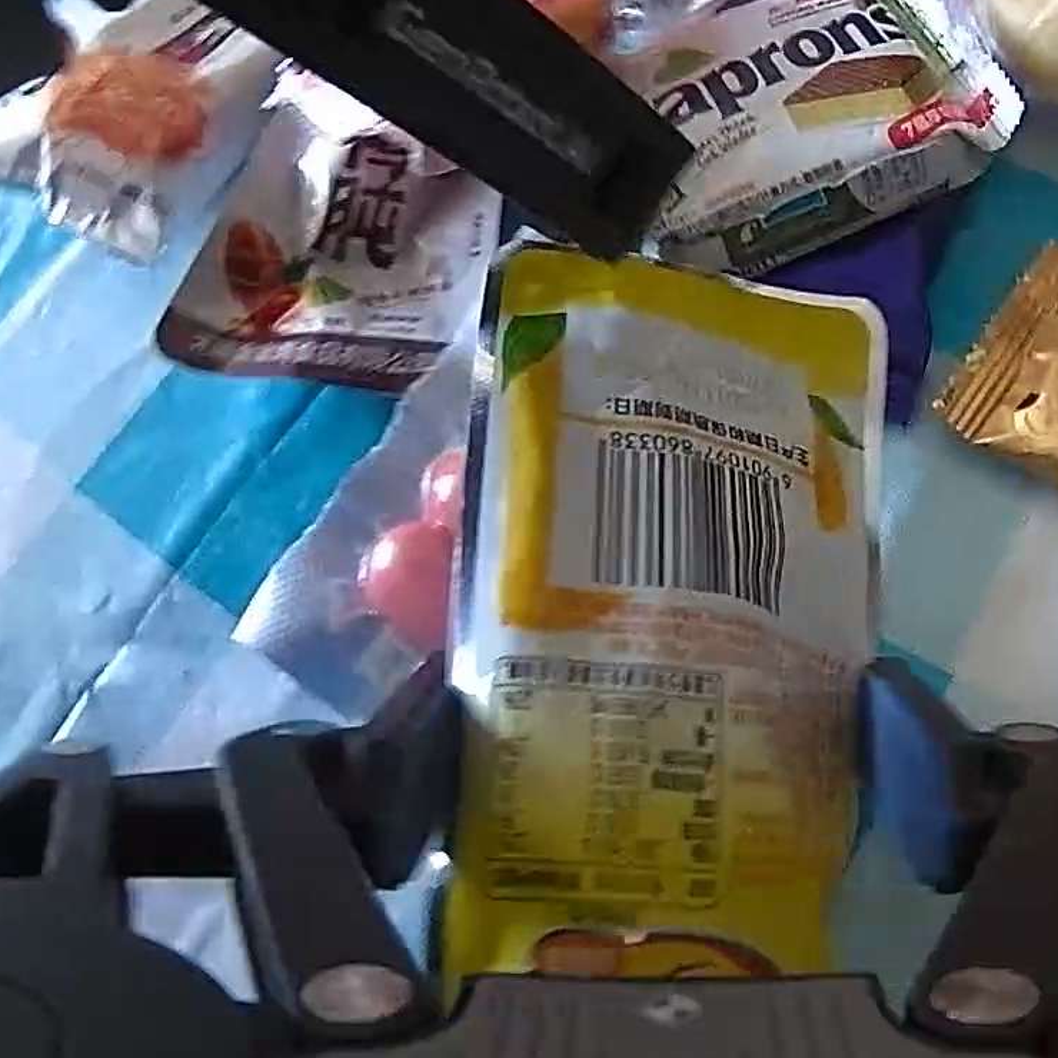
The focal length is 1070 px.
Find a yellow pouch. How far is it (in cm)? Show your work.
Location: (674, 526)
Edge pixels: (453, 618), (872, 652)
Size in pixels = √((872 - 453)² + (652 - 618)²) = 420 px
Real size ≈ 5.5 cm
Depth = focal length × real size / size in pixels = 1070 × 5.5 / 420 = 14.0 cm
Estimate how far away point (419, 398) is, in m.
0.194
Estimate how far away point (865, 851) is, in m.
0.144
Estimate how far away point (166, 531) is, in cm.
19.1
